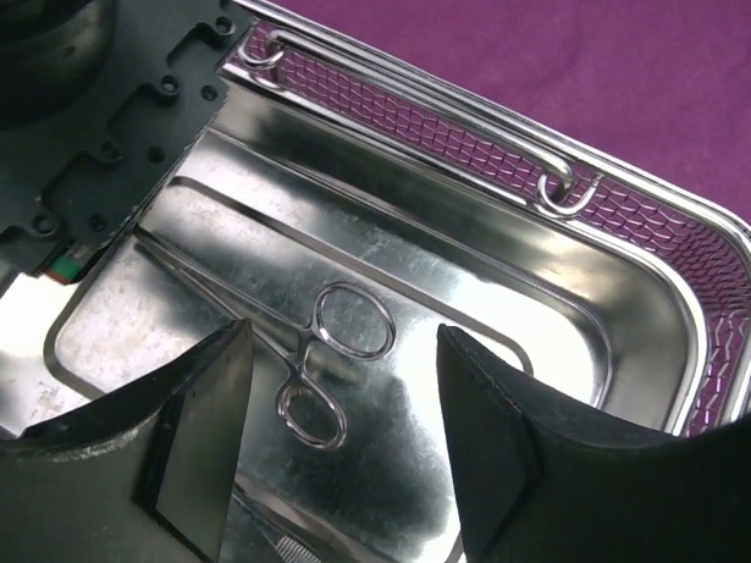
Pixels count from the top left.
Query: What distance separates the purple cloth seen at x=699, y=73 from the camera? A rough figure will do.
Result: Roughly 247 mm
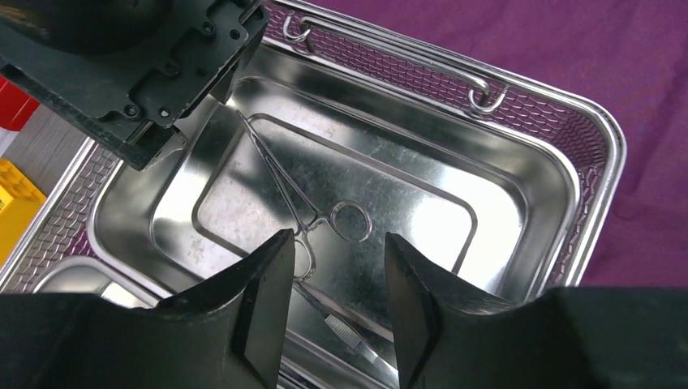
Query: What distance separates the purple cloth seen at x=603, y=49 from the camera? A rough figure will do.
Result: Roughly 234 mm
